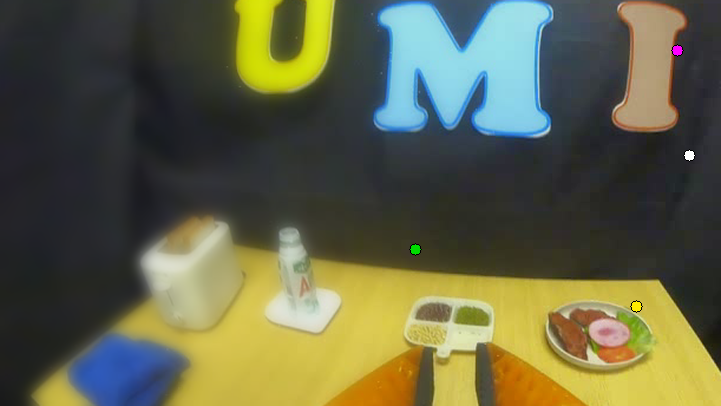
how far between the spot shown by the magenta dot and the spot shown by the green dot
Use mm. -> Just about 756 mm.
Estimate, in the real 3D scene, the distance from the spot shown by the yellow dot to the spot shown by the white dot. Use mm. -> Around 383 mm.
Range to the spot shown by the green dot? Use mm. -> Around 852 mm.
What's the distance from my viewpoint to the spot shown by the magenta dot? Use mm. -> Close to 510 mm.
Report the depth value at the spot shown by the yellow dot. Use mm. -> 616 mm.
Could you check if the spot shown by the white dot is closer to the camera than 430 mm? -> No.
